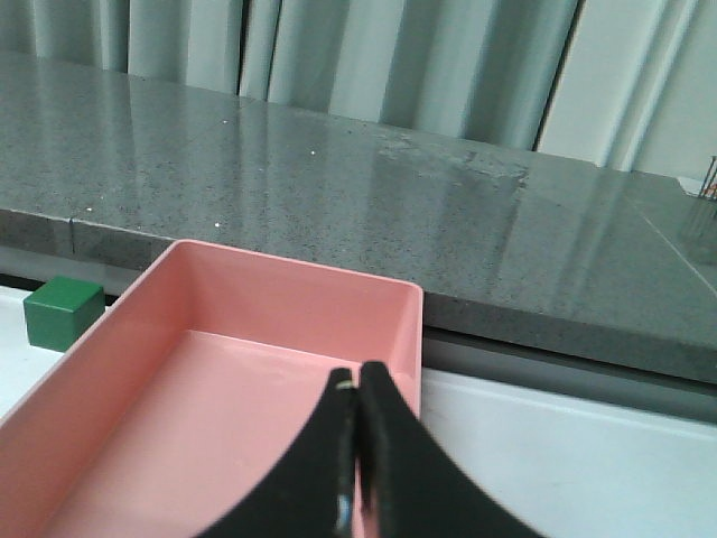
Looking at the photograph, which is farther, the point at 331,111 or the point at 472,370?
the point at 331,111

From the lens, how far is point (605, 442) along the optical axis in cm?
53.1

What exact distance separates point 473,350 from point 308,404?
183 mm

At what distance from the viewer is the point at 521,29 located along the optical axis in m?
1.038

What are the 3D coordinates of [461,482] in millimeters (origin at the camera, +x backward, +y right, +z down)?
(-72, 14, 30)

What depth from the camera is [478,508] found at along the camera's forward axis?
0.216 feet

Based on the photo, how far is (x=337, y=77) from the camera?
1.137 metres

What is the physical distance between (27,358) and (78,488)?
17.1cm

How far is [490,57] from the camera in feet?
3.441

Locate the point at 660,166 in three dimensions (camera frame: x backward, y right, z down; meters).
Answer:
(-1.108, 0.608, -0.178)

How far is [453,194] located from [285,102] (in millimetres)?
478

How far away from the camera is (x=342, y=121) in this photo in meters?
1.070

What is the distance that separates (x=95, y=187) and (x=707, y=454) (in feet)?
2.255

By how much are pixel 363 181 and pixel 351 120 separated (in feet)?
1.113

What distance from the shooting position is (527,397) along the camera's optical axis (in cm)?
57.0

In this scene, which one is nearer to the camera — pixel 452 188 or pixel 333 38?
pixel 452 188

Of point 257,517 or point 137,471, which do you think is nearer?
point 257,517

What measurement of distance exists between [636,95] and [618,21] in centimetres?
14.0

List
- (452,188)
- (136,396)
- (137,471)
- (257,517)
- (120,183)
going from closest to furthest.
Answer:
(257,517)
(137,471)
(136,396)
(120,183)
(452,188)

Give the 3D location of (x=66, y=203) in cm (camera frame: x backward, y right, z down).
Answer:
(-56.6, -29.3, -5.3)

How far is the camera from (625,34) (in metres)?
0.992

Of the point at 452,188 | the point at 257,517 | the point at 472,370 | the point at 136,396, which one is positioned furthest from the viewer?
the point at 452,188

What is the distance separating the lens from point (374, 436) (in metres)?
0.086
